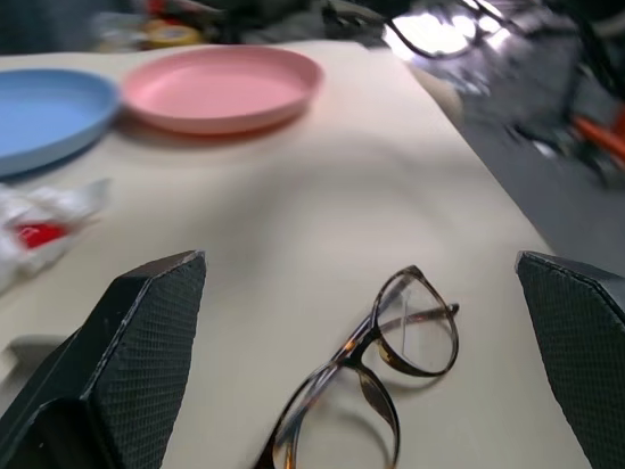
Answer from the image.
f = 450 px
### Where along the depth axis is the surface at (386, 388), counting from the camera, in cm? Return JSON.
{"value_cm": 19.0}

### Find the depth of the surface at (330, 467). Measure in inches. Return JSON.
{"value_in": 6.5}

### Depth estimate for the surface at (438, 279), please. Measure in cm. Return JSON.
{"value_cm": 24.0}

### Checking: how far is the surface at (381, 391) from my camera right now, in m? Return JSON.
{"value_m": 0.188}

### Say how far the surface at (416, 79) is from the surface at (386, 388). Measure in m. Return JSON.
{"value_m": 0.400}

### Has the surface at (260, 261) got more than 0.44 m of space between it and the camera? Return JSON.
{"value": false}

